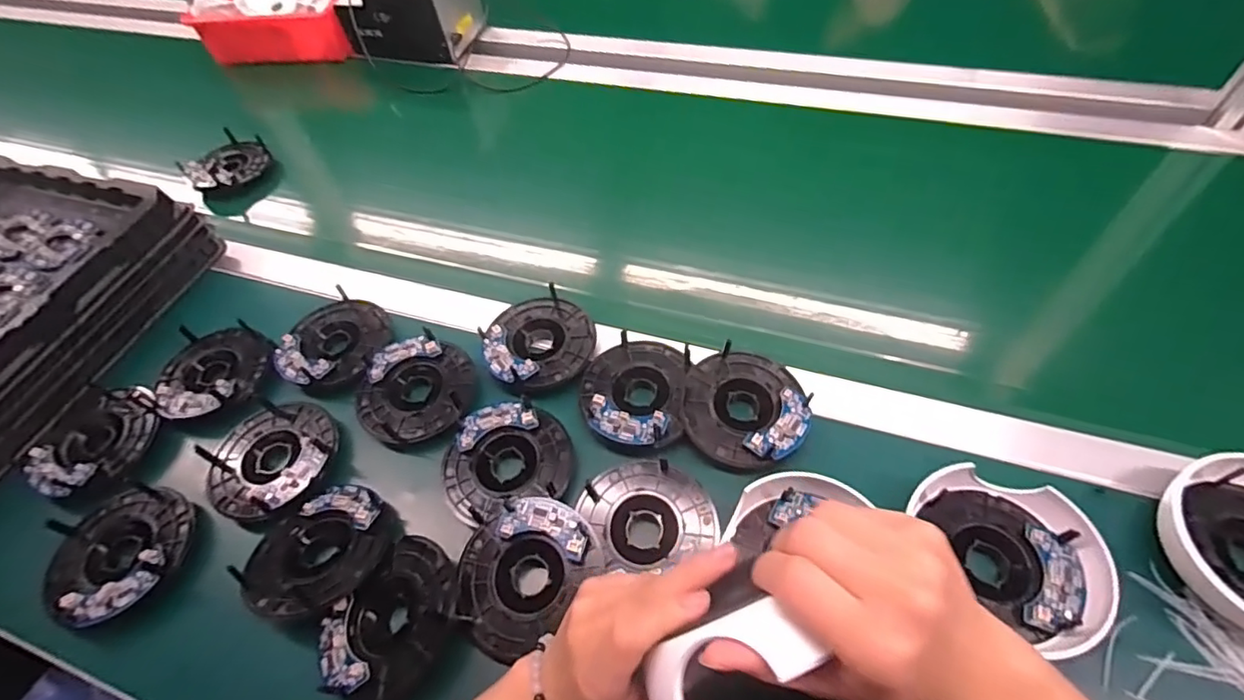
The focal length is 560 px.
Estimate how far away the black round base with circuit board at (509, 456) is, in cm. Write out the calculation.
Edge pixels: (442, 482), (569, 438)
Actual size ≈ 10.6 cm
Apparent size = √((569 − 442)² + (482 − 438)²) = 134 px
Distance from the camera = focal length × actual size / apparent size = 560 × 10.6 / 134 = 44.3 cm
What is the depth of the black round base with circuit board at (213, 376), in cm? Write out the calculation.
Edge pixels: (160, 372), (266, 371)
Actual size ≈ 9.7 cm
Apparent size = √((266 − 160)² + (372 − 371)²) = 106 px
Distance from the camera = focal length × actual size / apparent size = 560 × 9.7 / 106 = 51.2 cm
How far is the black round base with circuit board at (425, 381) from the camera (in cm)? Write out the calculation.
Edge pixels: (359, 423), (469, 356)
Actual size ≈ 11.1 cm
Apparent size = √((469 − 359)² + (423 − 356)²) = 129 px
Distance from the camera = focal length × actual size / apparent size = 560 × 11.1 / 129 = 48.2 cm
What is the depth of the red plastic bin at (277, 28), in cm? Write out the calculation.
Edge pixels: (180, 22), (340, 22)
Actual size ≈ 25.5 cm
Apparent size = 340 − 180 = 160 px
Distance from the camera = focal length × actual size / apparent size = 560 × 25.5 / 160 = 89.2 cm
